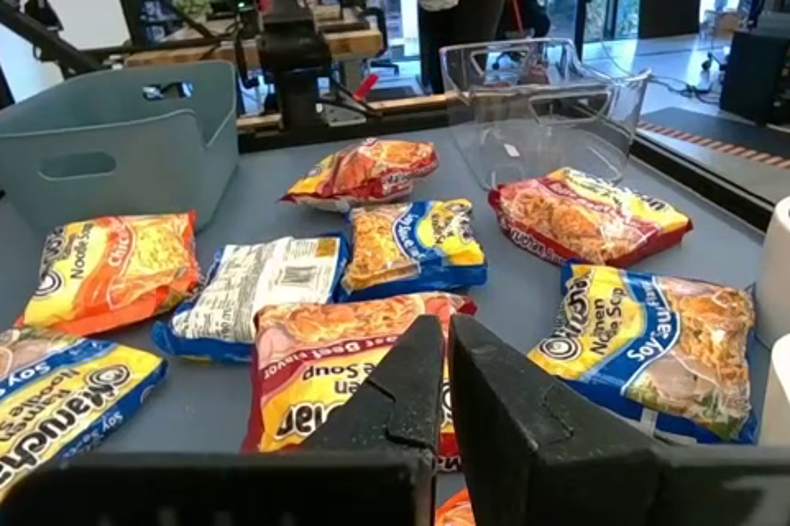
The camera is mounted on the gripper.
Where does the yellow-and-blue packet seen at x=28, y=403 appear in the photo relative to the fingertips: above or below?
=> below
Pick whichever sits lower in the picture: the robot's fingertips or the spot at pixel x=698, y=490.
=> the spot at pixel x=698, y=490
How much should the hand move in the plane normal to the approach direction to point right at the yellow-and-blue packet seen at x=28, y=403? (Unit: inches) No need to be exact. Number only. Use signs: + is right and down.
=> (-8, 4)
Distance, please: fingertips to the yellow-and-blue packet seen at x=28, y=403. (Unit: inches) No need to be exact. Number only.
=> 11
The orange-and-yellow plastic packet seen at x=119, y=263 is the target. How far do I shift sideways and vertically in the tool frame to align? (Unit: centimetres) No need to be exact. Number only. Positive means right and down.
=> (-21, 8)
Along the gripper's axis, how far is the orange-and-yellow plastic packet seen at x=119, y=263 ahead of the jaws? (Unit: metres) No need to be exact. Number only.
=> 0.25
